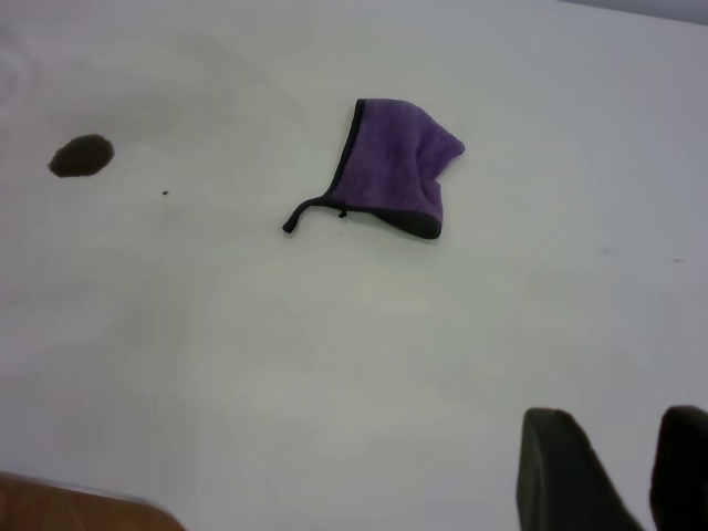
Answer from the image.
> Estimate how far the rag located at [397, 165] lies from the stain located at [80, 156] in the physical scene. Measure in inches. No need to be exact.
11 inches
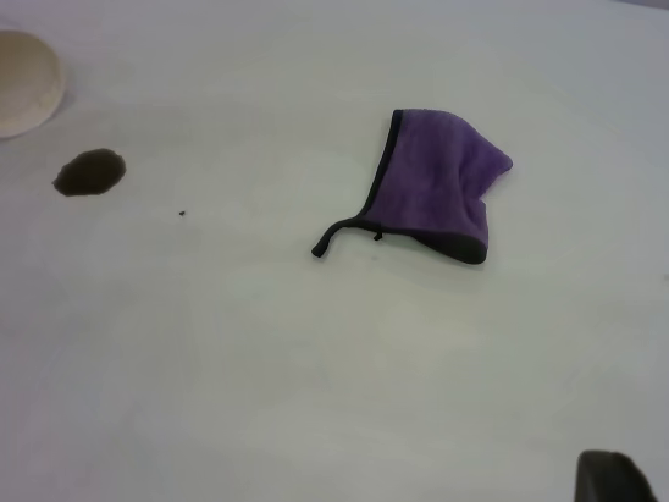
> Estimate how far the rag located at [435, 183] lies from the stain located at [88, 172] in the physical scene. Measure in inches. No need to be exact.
11 inches
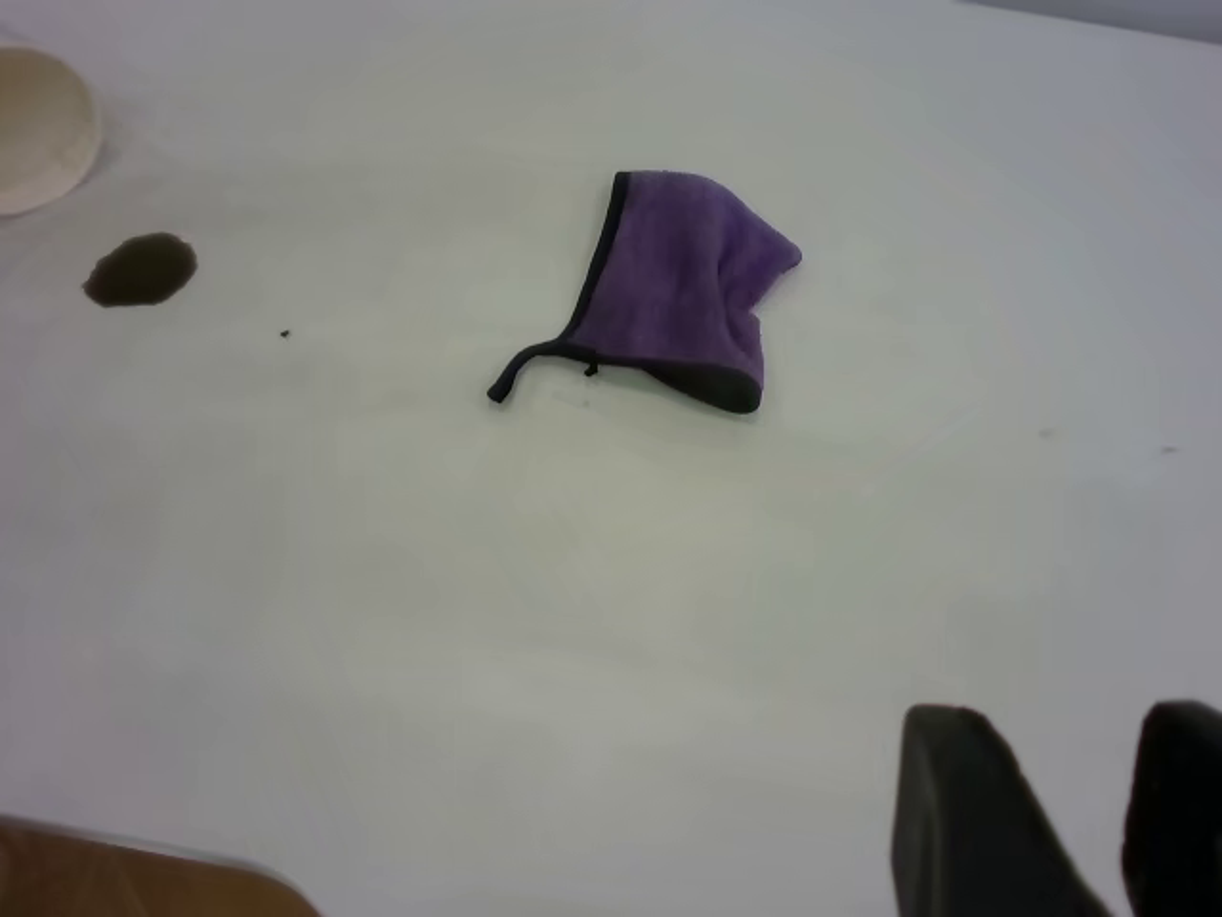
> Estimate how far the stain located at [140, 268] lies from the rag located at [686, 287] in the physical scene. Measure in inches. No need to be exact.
11 inches
